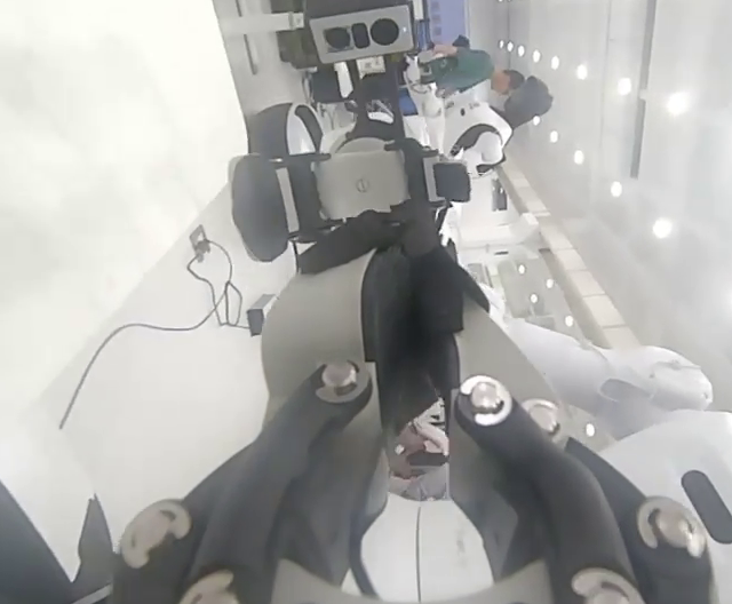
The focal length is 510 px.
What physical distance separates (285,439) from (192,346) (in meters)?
1.99

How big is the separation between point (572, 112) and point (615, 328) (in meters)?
2.85

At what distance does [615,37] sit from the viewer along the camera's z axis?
5.33 m

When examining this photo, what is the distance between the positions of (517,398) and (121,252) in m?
0.42

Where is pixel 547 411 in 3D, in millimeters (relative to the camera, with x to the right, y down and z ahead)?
(34, 20, 91)

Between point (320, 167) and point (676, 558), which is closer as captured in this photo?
point (676, 558)

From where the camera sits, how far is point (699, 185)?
4528 mm

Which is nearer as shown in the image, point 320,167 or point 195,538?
point 195,538

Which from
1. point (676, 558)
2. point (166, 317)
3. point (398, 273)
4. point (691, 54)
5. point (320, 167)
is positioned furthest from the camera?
point (691, 54)

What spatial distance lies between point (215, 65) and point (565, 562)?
71.7cm

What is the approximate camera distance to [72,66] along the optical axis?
1.318 ft

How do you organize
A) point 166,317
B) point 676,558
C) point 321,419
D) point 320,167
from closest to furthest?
1. point 676,558
2. point 321,419
3. point 320,167
4. point 166,317

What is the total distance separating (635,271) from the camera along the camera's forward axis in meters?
5.67

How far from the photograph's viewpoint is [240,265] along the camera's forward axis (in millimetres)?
2442

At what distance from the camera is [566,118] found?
6217 mm

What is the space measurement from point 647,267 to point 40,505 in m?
6.03

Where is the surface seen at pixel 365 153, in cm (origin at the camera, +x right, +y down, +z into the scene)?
(0.2, -9.6, 32.0)

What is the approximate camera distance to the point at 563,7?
585.5cm

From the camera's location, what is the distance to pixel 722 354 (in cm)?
466.5

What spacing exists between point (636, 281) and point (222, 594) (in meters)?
6.42

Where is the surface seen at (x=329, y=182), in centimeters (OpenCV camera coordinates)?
(-2.0, -7.6, 31.8)

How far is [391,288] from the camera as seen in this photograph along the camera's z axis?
4.79 inches

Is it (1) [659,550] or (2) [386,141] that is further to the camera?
(2) [386,141]
